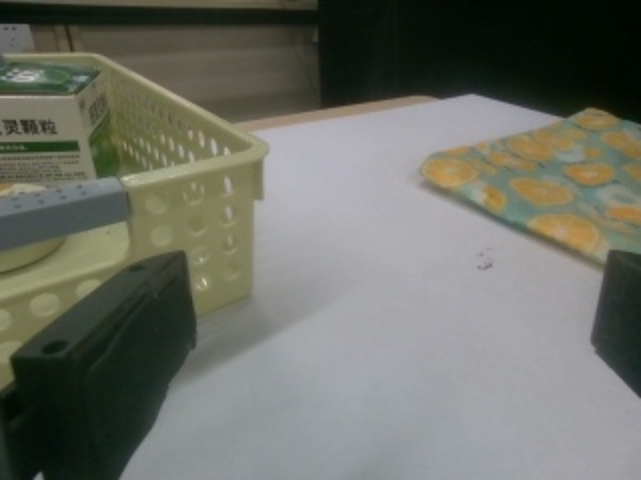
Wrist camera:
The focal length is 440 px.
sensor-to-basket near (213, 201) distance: 19.1 centimetres
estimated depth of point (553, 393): 18.7 centimetres
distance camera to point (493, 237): 30.4 centimetres
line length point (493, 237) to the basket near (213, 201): 20.5 centimetres
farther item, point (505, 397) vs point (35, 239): point (505, 397)
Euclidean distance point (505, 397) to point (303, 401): 8.8 centimetres
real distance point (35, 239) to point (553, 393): 21.2 centimetres
